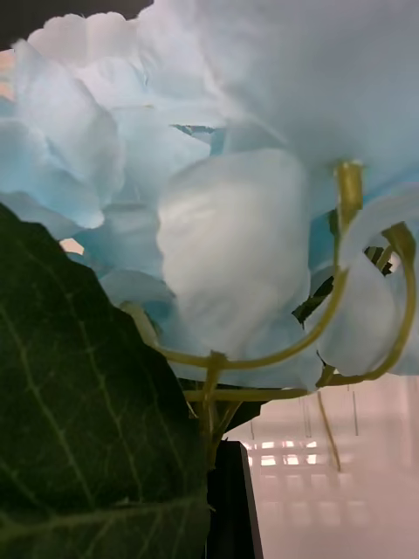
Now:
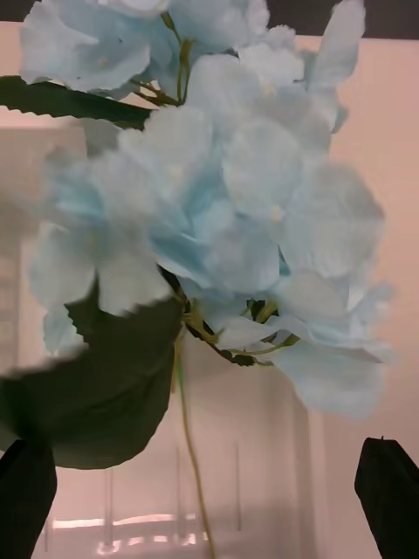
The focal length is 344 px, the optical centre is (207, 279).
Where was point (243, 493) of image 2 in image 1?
[359, 406]
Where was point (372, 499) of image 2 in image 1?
out of view
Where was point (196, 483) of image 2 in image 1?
[318, 398]
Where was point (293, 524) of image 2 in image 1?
[406, 432]
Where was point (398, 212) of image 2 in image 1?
out of view
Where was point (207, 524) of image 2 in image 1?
[329, 431]
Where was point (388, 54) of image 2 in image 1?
out of view
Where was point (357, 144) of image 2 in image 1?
out of view
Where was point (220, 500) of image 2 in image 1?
[339, 412]
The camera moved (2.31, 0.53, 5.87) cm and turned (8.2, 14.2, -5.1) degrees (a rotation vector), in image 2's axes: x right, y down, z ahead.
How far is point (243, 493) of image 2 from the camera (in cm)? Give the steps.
In image 1: (359, 406)
Lens distortion: small
Without the rotation = (359, 406) rotated by (-8.2, -14.2, 5.1) degrees = (258, 463)
Shift in y = 463 − 493 = -30 px
Pixels from centre = 463 − 279 = 184 px
Depth = (focal length × move down − pixels from centre × move ahead) / shift = (344 × 0.53 − 184 × 5.87) / (-30) = (182.32 − 1080.08) / (-30) = -897.76 / (-30) = 29.9 cm
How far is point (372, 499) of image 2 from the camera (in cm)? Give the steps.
In image 1: out of view, so can't triangulate
Depth ≈ 9.3 cm
